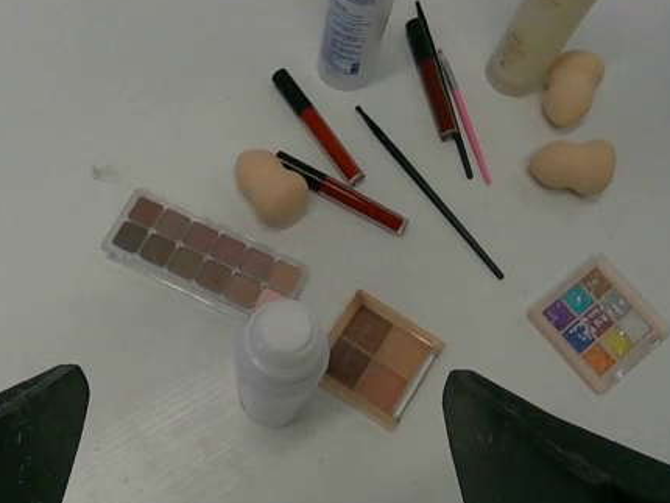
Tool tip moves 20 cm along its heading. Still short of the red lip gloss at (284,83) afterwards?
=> Yes.
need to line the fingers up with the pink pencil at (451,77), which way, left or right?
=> Should be right.
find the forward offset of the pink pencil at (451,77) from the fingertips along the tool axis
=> 34.9 cm along the approach axis.
